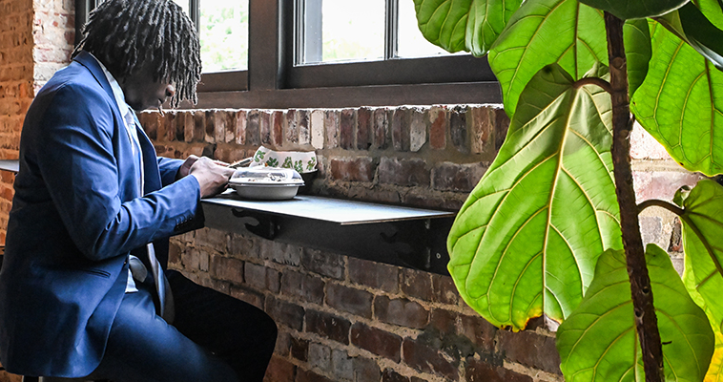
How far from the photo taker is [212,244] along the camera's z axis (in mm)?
2357

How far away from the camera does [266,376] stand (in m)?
2.18

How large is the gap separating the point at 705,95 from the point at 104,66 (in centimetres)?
153

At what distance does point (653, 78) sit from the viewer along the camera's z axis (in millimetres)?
903

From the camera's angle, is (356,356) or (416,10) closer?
(416,10)

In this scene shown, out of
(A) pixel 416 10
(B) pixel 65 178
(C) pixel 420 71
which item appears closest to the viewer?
(A) pixel 416 10

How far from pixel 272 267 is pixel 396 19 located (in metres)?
0.80

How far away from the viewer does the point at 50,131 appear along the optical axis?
159 centimetres

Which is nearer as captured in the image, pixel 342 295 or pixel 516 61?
pixel 516 61

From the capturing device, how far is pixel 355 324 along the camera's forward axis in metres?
1.88

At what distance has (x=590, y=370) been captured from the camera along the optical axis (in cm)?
83

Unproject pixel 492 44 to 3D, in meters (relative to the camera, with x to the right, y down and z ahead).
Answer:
(0.17, -0.19, 0.95)

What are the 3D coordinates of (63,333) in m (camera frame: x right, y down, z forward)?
(-0.68, 0.33, 1.62)

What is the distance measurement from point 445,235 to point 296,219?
31 cm

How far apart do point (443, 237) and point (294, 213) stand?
0.31 meters

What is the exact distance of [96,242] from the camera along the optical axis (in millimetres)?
1600

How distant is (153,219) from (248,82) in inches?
32.9

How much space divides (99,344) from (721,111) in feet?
4.49

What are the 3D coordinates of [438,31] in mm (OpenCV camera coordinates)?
(111, -229, 1042)

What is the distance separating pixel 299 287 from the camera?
2047mm

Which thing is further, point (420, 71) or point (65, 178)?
point (420, 71)

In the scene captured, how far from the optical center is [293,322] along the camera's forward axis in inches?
81.6

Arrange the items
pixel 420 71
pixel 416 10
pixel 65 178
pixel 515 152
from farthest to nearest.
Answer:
pixel 420 71 > pixel 65 178 > pixel 416 10 > pixel 515 152
